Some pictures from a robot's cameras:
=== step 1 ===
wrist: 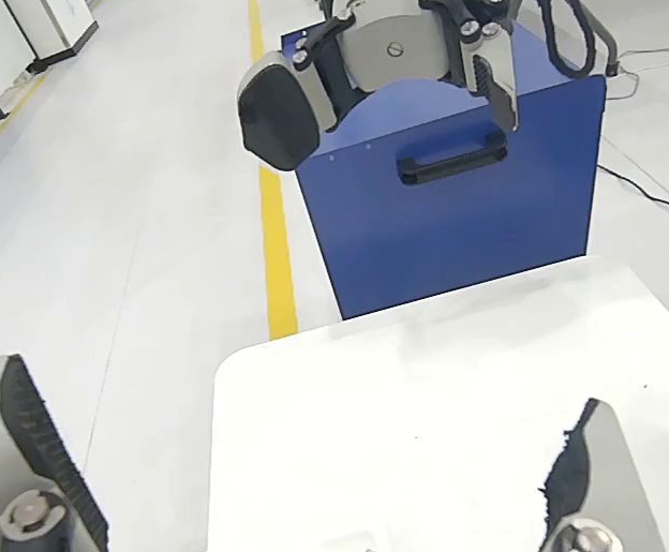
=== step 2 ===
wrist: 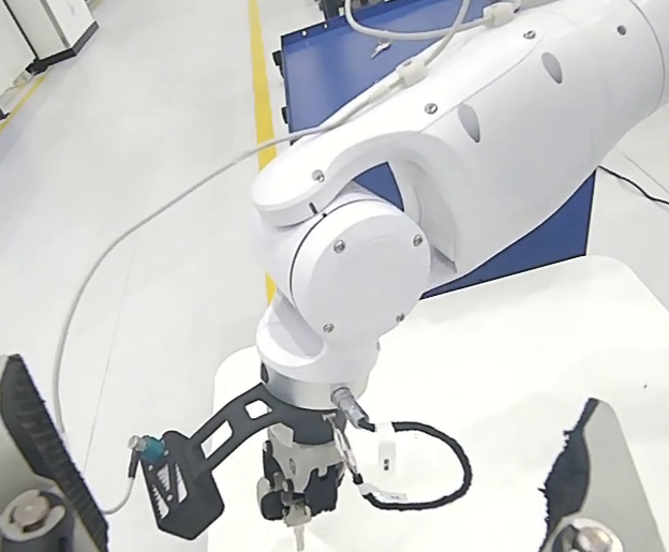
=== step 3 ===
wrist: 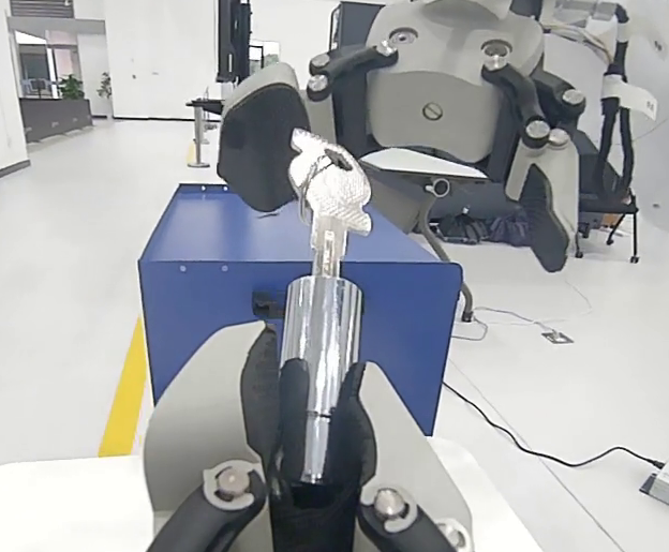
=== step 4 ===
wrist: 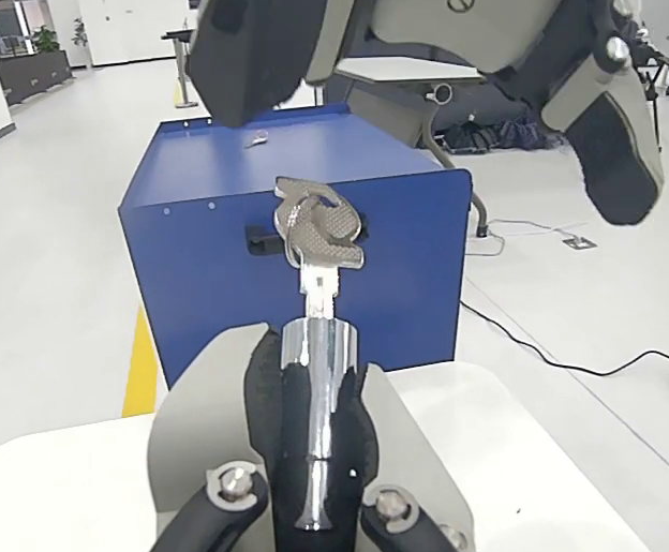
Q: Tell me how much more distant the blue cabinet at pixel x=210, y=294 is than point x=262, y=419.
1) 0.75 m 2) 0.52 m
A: 2)
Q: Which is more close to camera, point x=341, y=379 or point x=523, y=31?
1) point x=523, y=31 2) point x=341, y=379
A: 2)
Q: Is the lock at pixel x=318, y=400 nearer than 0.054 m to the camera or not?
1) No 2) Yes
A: 1)
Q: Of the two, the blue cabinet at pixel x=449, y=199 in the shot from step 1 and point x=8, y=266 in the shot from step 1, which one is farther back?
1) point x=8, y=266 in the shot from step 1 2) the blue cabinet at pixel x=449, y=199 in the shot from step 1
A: 1)
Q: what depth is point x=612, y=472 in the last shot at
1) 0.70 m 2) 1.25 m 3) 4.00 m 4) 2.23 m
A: 2)
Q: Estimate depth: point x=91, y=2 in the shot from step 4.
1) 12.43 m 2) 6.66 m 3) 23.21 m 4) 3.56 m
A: 2)
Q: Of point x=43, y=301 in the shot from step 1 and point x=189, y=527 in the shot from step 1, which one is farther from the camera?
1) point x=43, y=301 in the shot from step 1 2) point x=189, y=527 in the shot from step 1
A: 1)
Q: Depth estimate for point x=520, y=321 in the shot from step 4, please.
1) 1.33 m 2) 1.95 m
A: 2)
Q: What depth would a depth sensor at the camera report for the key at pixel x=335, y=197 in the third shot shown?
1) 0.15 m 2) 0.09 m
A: 1)
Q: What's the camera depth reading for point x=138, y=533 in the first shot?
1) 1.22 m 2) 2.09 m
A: 1)
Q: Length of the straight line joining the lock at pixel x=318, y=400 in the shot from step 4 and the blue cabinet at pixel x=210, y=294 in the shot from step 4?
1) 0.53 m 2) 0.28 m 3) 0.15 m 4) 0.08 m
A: 1)
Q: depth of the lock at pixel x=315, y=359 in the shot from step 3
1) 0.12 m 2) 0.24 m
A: 1)
